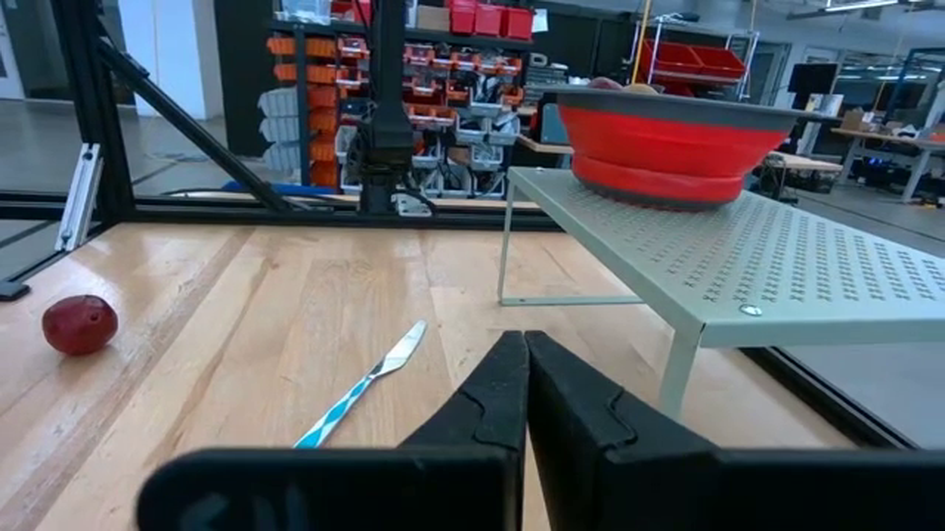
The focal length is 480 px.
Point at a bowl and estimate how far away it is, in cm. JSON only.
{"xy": [668, 148], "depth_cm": 33.2}
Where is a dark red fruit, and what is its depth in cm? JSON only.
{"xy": [80, 319], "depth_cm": 36.9}
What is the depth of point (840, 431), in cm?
37.5
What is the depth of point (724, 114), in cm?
30.9
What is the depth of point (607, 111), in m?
0.336
